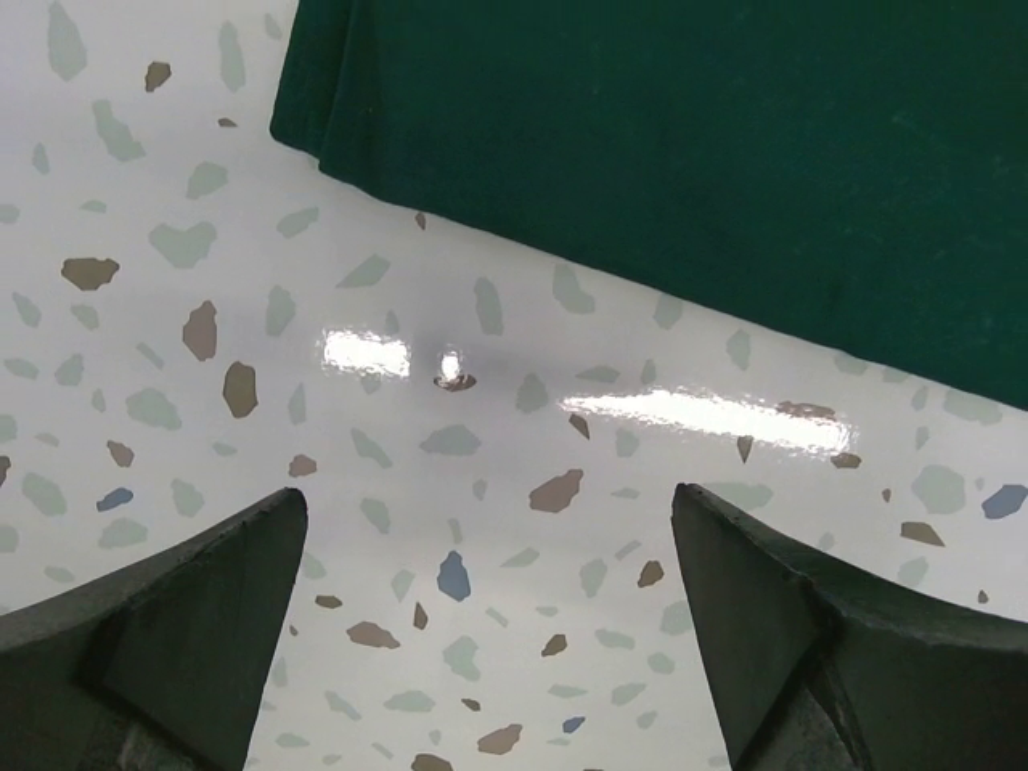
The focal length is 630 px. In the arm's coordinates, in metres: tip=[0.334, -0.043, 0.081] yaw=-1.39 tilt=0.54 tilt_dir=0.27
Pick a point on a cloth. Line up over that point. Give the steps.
Cloth: at (725, 145)
Going straight down, the gripper lands at: (508, 401)
Error right in the picture ≈ 0.064 m
Error up in the picture ≈ 0.082 m
Picture right, in the arm's axes = (cos(yaw), sin(yaw)) = (cos(-1.39), sin(-1.39)) = (0.180, -0.984)
Picture up, in the arm's axes = (-sin(yaw), cos(yaw)) = (0.984, 0.180)
Move = error right × picture right + error up × picture up = 0.064 × (0.180, -0.984) + 0.082 × (0.984, 0.180) = (0.092, -0.048) m
New position = tip + move = (0.334, -0.043) + (0.092, -0.048) = (0.426, -0.091) m
Length of the move = √(0.092² + (-0.048)²) = 0.104 m
Lined up before the move (within 0.02 m)? 0.104 ≥ 0.02, so no
